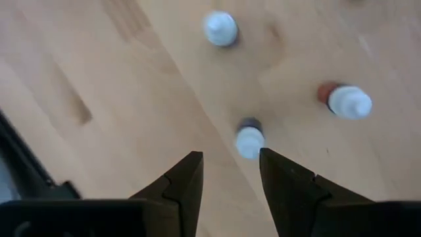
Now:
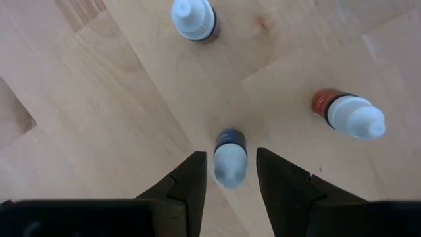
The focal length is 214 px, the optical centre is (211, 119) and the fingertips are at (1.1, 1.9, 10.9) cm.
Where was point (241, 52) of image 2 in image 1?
[257, 53]
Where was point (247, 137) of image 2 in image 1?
[262, 123]
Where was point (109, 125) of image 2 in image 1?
[150, 116]
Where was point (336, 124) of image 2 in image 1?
[335, 108]
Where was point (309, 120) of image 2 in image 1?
[315, 109]
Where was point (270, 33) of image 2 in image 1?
[280, 37]
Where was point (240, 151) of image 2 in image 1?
[258, 134]
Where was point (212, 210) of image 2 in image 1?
[231, 185]
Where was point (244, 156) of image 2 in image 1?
[261, 138]
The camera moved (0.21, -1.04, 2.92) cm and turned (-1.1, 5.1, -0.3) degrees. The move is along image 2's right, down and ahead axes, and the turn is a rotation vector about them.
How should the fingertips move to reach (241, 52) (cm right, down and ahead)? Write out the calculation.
Match in image 1: (257, 53)
Lens distortion: small
With the camera's turn undone = (257, 53) rotated by (1.1, -5.1, 0.3) degrees = (238, 50)
Parallax in x = 238 - 241 = -3 px, too small to triangulate
Depth: about 12.0 cm
Right of the camera = (x - centre x) * depth / focal length = (241 - 211) * 12.0 / 214 = 1.7 cm
Down from the camera = (y - centre y) * depth / focal length = (52 - 119) * 12.0 / 214 = -3.8 cm
Offset = (right, down, depth) - fingertips = (1.7, -3.8, 12.0) - (1.1, 1.9, 10.9) = (0.6, -5.7, 1.1) cm
If I closed now, would that point be between the fingertips? no
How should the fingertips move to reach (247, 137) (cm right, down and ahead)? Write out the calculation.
Match in image 1: (262, 123)
Lens distortion: small
With the camera's turn undone = (262, 123) rotated by (1.1, -5.1, 0.3) degrees = (242, 119)
Parallax in y = 119 - 137 = -18 px
Pixels from centre = 119 - 119 = 0 px
Depth = (focal length * move down - pixels from centre * move ahead) / parallax = (214 * (-1.04) - 0 * 2.92) / (-18) = (-222.56 - 0) / (-18) = -222.56 / (-18) = 12.4 cm
Right of the camera = (x - centre x) * depth / focal length = (247 - 211) * 12.4 / 214 = 2.1 cm
Down from the camera = (y - centre y) * depth / focal length = (137 - 119) * 12.4 / 214 = 1.0 cm
Offset = (right, down, depth) - fingertips = (2.1, 1.0, 12.4) - (1.1, 1.9, 10.9) = (1.0, -0.9, 1.5) cm
If I closed now, would that point be between the fingertips? no
